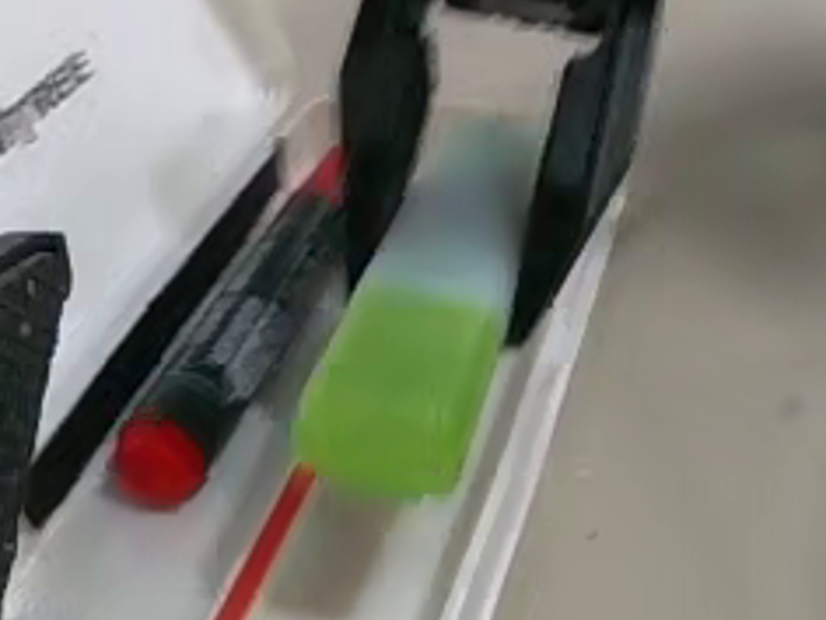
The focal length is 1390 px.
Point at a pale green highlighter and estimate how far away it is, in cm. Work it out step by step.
Position in the image: (404, 369)
Endpoints: (357, 290), (507, 326)
Size in pixels = sqrt((507 - 357)**2 + (326 - 290)**2) = 154 px
True size ~ 2.7 cm
Depth = focal length * true size / size in pixels = 1390 * 2.7 / 154 = 24.4 cm
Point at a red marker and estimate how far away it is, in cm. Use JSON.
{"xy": [243, 348], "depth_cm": 26.8}
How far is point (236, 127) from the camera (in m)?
0.304
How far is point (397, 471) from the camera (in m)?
0.218
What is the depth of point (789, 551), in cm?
23.8
